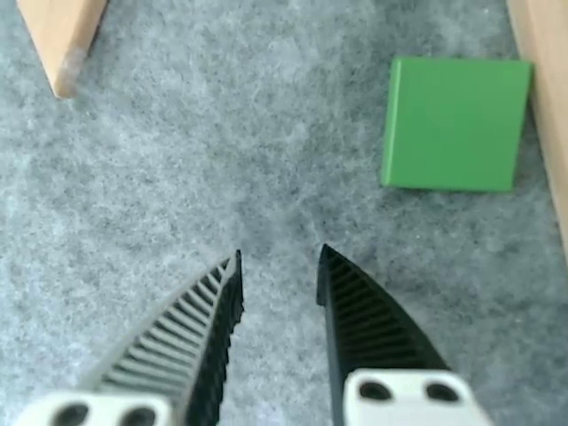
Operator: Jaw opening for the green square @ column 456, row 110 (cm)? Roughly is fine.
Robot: To fit around the green square @ column 456, row 110, the fingers should spread 4 centimeters.
